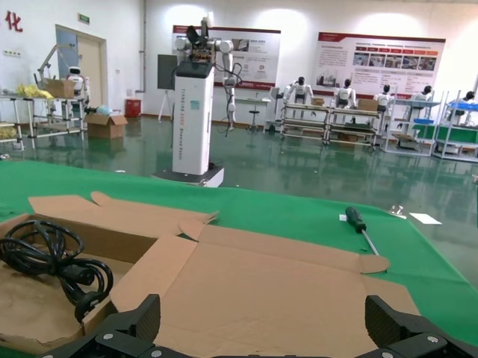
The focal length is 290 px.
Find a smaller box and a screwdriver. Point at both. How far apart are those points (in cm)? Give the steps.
Smaller box: at (101, 126), depth ≈ 516.4 cm
Screwdriver: at (354, 218), depth ≈ 65.8 cm
Gap across the image ≈ 291.2 cm
Depth gap = 516.4 - 65.8 = 450.6 cm
Distance = √(gap across the image² + depth gap²) = √(291.2² + 450.6²) = 536.5 cm
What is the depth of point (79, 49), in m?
5.587
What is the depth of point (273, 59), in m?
6.447
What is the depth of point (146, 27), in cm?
676.5
